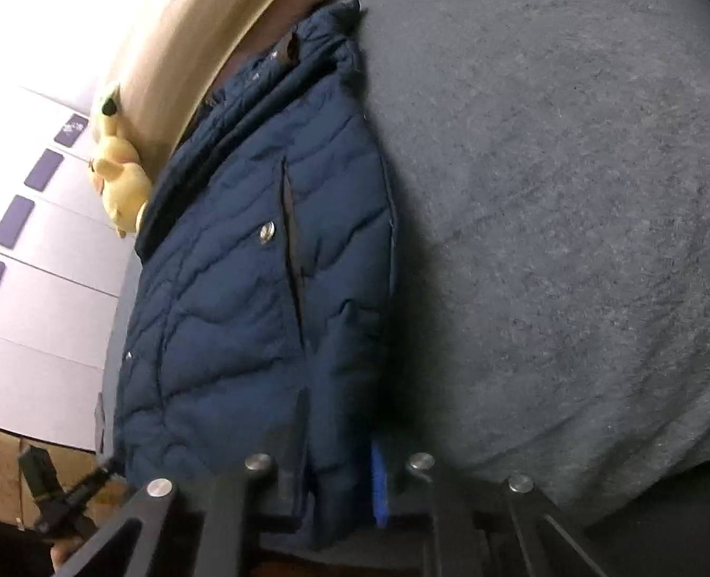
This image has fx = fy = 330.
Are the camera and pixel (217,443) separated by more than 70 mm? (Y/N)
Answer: Y.
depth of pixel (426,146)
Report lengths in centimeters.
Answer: Somewhere near 15.2 cm.
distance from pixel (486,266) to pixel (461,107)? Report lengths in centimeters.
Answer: They're about 9.4 cm apart.
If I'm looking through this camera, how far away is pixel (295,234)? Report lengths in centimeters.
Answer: Maybe 16.6 cm.
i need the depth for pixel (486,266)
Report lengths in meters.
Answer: Maybe 0.112 m.
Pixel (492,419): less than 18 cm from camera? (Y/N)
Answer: Y.
